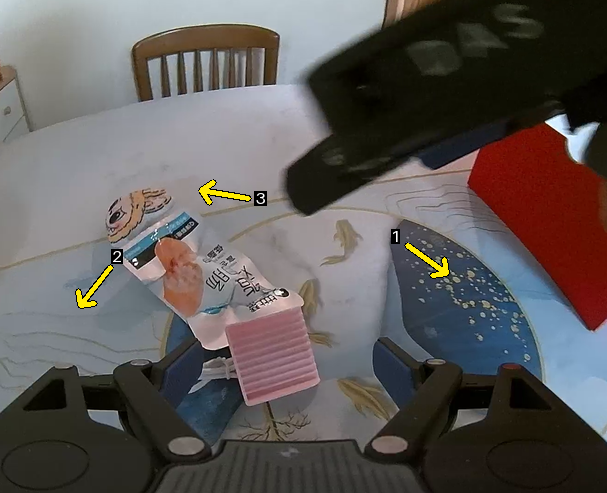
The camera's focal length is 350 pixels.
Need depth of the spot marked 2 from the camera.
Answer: Maybe 0.193 m.
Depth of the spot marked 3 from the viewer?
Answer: Estimated at 0.291 m.
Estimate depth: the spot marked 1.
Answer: Somewhere near 0.243 m.
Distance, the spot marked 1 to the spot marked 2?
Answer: Roughly 0.260 m in a straight line.
